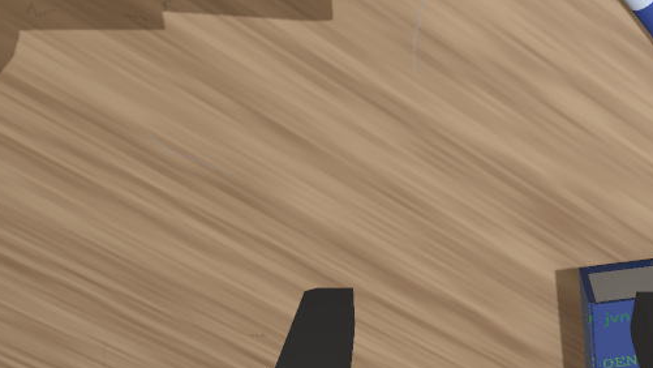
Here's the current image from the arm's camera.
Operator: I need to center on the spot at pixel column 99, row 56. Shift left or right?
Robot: left
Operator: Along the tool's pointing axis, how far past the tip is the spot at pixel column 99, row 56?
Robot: 0.096 metres
